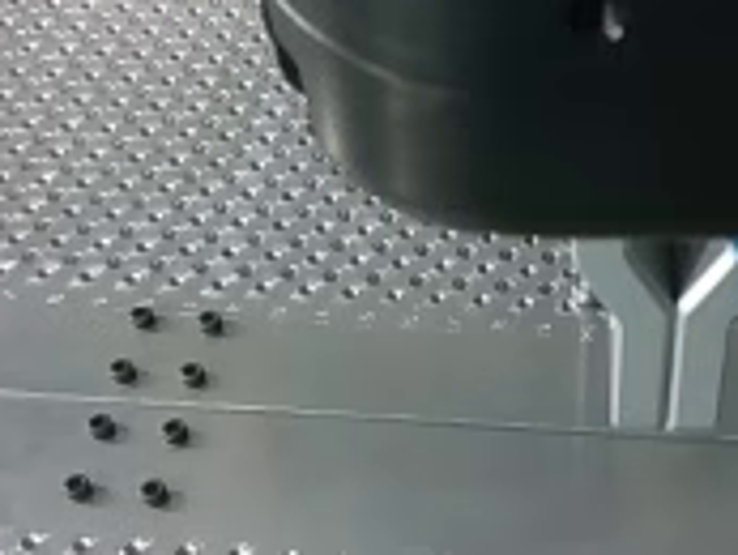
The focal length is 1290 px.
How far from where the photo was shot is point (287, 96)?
0.699 m

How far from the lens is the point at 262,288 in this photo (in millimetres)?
608

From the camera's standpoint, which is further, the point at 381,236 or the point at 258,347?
the point at 381,236

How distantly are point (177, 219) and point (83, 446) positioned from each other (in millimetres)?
133

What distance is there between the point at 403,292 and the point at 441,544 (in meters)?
0.135

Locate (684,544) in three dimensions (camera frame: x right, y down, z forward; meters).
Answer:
(0.122, 0.104, 0.491)

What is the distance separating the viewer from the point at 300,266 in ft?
2.015

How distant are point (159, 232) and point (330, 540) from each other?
0.195 meters

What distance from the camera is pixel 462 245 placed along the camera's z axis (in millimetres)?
614

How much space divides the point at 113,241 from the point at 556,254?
0.682 feet

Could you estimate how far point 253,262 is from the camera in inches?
24.34

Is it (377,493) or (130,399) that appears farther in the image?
(130,399)

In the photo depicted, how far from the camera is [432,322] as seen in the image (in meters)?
0.583

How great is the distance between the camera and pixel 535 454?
1.731ft

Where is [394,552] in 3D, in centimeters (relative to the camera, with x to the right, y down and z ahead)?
(1.0, 10.7, 50.3)

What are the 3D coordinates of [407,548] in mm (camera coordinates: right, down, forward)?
(15, 106, 505)

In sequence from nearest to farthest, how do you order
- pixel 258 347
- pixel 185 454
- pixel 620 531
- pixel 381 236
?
1. pixel 620 531
2. pixel 185 454
3. pixel 258 347
4. pixel 381 236

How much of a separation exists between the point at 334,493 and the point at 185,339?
109 millimetres

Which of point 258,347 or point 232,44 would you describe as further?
point 232,44

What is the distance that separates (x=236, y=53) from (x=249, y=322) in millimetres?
195

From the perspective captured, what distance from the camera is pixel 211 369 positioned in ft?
1.890

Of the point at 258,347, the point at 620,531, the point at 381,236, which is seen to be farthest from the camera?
the point at 381,236

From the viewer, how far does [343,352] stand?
576mm
